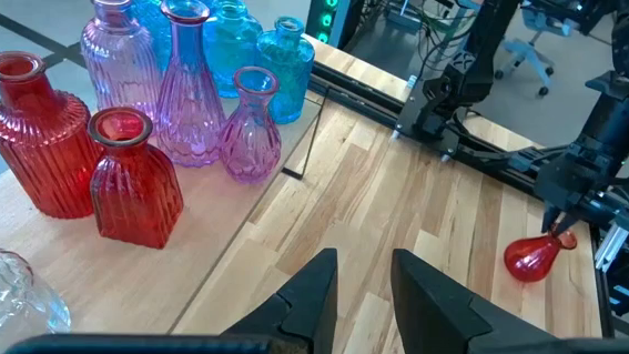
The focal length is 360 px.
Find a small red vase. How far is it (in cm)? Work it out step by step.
Location: (138, 200)
Edges: (92, 179), (175, 176)
Size in the image = sqrt((175 - 92)^2 + (179 - 176)^2) = 83 px
Real size ≈ 5.8 cm
Distance = focal length * real size / size in the image = 360 * 5.8 / 83 = 25.2 cm
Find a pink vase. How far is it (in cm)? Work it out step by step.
Location: (251, 145)
Edges: (250, 67), (250, 182)
Size in the image = 182 - 67 = 115 px
Real size ≈ 10.8 cm
Distance = focal length * real size / size in the image = 360 * 10.8 / 115 = 33.8 cm
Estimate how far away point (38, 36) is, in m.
1.801
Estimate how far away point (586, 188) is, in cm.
42.9
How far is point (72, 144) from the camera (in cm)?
24.8
